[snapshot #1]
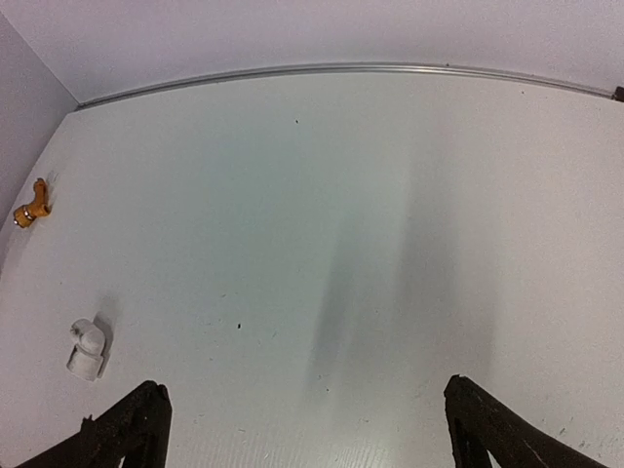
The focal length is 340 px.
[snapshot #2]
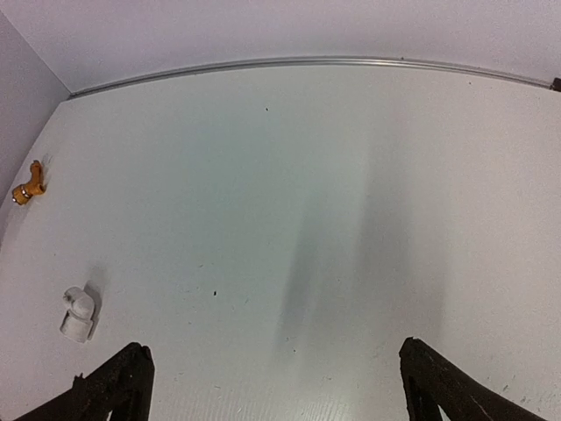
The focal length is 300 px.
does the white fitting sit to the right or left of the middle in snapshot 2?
Left
